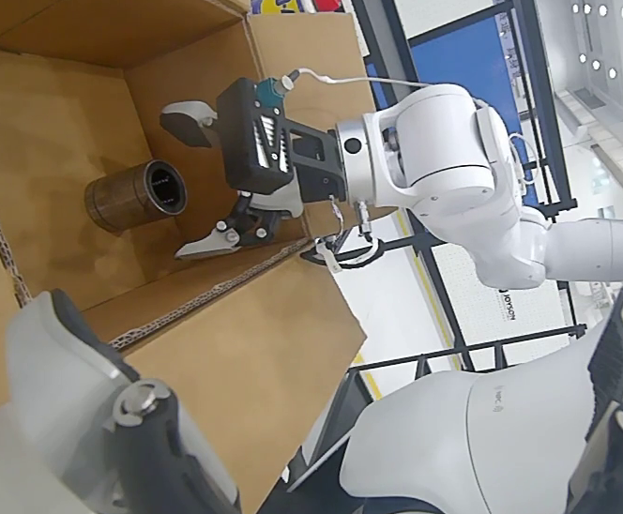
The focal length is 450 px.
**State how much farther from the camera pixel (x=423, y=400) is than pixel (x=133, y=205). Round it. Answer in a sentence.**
That's about 0.14 m.

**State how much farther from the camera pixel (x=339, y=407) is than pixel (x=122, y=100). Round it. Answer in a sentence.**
That's about 1.39 m.

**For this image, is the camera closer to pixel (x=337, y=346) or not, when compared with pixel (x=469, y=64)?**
yes

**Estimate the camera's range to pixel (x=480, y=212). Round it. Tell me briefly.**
0.40 m or so.

